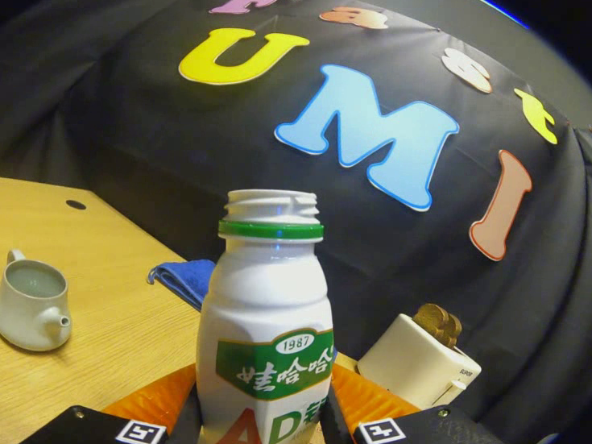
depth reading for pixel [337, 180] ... 48 cm
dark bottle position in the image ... dark bottle not found
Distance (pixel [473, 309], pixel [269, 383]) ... 60 cm
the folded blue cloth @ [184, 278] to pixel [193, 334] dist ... 12 cm
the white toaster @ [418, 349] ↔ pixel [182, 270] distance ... 42 cm
